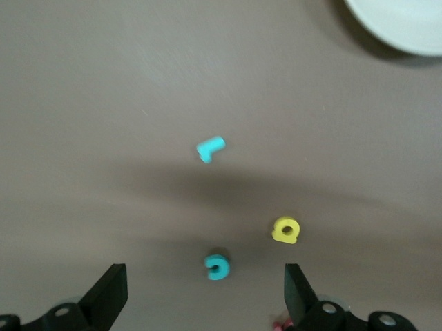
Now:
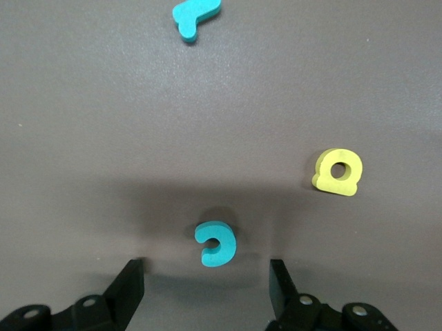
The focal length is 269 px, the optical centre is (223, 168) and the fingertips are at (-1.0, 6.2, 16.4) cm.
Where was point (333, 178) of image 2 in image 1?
[283, 234]
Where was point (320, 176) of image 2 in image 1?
[275, 234]
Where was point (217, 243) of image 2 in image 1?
[218, 267]
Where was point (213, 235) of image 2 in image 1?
[215, 263]
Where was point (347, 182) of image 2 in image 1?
[291, 236]
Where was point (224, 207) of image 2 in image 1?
[222, 247]
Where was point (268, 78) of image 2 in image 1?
[248, 180]
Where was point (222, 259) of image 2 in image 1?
[220, 276]
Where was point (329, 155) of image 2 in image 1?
[281, 222]
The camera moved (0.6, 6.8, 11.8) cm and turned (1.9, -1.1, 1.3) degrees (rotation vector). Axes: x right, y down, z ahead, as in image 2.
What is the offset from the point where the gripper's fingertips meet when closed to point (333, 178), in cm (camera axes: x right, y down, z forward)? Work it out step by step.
In image 1: (283, 234)
Lens distortion: small
With the camera's turn undone = (283, 234) rotated by (-1.9, 1.1, -1.3) degrees = (291, 242)
Disparity in y = 242 - 178 = 64 px
Pixels from centre = 242 - 168 = 74 px
Depth = (focal length * move down - pixels from centre * move ahead) / disparity = (269 * 6.8 - 74 * 11.8) / 64 = (1829.2 - 873.2) / 64 = 956 / 64 = 14.9 cm
Right of the camera = (x - centre x) * depth / focal length = (333 - 223) * 14.9 / 269 = 6.1 cm
Down from the camera = (y - centre y) * depth / focal length = (178 - 168) * 14.9 / 269 = 0.6 cm
From the fingertips = (right, down, depth) - fingertips = (6.1, 0.6, 14.9) - (-1.0, 6.2, 16.4) = (7.1, -5.6, -1.5) cm
Would closing now pinch that exact spot? no
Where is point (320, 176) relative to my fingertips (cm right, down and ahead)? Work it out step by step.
In image 1: (275, 234)
Lens distortion: small
With the camera's turn undone = (275, 234) rotated by (-1.9, 1.1, -1.3) degrees = (282, 243)
Disparity in y = 243 - 176 = 67 px
Pixels from centre = 243 - 168 = 75 px
Depth = (focal length * move down - pixels from centre * move ahead) / disparity = (269 * 6.8 - 75 * 11.8) / 67 = (1829.2 - 885) / 67 = 944.2 / 67 = 14.1 cm
Right of the camera = (x - centre x) * depth / focal length = (320 - 223) * 14.1 / 269 = 5.1 cm
Down from the camera = (y - centre y) * depth / focal length = (176 - 168) * 14.1 / 269 = 0.4 cm
From the fingertips = (right, down, depth) - fingertips = (5.1, 0.4, 14.1) - (-1.0, 6.2, 16.4) = (6.1, -5.8, -2.3) cm
Would closing now pinch that exact spot? no
